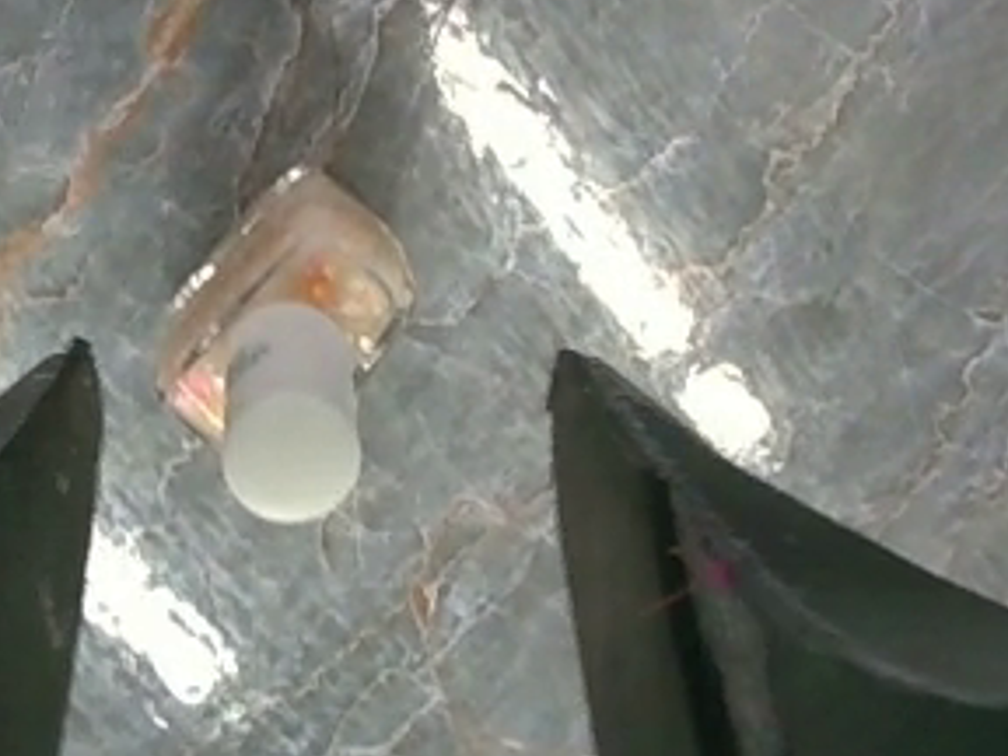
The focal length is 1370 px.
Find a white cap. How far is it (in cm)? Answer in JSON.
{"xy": [292, 379], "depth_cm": 15.3}
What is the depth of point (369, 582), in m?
0.227
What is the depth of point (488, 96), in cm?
20.8
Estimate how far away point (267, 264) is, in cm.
18.2
